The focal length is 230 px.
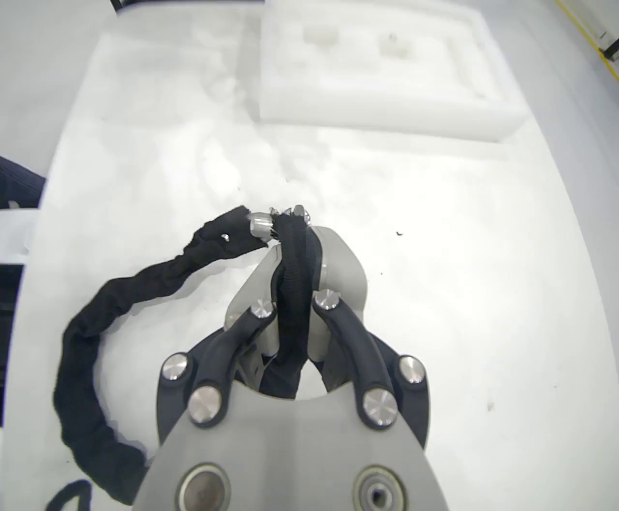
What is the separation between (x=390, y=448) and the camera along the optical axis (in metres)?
0.050

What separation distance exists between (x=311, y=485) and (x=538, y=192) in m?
0.379

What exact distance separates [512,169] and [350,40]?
0.818 ft

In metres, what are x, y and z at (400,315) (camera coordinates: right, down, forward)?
(0.091, 0.060, 0.208)

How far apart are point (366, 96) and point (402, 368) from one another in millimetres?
245

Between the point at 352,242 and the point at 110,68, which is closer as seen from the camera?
the point at 352,242

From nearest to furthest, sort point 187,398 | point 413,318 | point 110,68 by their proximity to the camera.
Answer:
point 187,398 → point 413,318 → point 110,68

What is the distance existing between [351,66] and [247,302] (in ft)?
0.895

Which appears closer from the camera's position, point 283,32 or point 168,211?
point 168,211

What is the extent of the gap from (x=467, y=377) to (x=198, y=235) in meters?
0.260

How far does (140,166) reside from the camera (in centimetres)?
22.6

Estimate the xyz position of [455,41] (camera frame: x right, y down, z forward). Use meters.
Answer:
(0.203, -0.271, 0.270)

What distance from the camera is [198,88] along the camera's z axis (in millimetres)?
259

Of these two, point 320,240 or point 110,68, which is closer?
point 320,240

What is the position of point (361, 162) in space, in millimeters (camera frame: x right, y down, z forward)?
(66, -94, 247)

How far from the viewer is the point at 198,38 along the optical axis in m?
0.282

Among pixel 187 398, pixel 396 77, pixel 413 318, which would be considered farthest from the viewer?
pixel 396 77

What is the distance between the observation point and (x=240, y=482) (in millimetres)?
45

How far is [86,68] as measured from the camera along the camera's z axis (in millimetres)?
258

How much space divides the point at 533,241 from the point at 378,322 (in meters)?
0.210

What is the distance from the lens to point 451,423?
0.187 metres

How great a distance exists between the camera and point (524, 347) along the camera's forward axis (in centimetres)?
20.9

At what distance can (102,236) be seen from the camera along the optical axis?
0.204m
